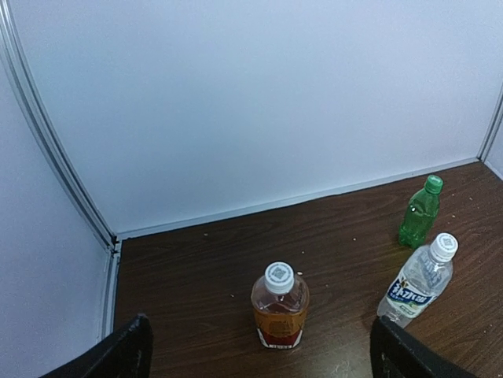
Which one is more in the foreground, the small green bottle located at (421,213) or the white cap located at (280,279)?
the white cap
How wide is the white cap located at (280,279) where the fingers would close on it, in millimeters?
30 millimeters
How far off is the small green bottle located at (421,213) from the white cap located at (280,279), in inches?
12.4 inches
